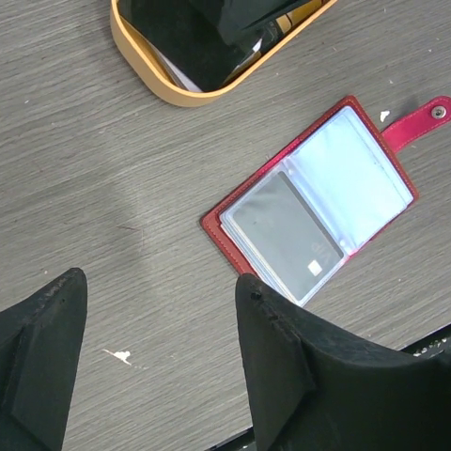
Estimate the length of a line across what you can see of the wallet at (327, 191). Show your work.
Physical size ~ 19.2 cm
Edge pixels: (239, 273), (418, 109)
Size in pixels = sqrt((418 - 239)**2 + (273 - 109)**2) = 243 px
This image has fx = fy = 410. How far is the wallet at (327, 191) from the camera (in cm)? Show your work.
Distance from the camera = focal length * physical size / size in pixels = 410 * 19.2 / 243 = 32.4 cm
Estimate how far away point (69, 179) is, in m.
0.283
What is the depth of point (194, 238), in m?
0.303
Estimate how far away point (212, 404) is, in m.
0.316
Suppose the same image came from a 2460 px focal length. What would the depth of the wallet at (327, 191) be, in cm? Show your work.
Distance from the camera = focal length * physical size / size in pixels = 2460 * 19.2 / 243 = 194.4 cm
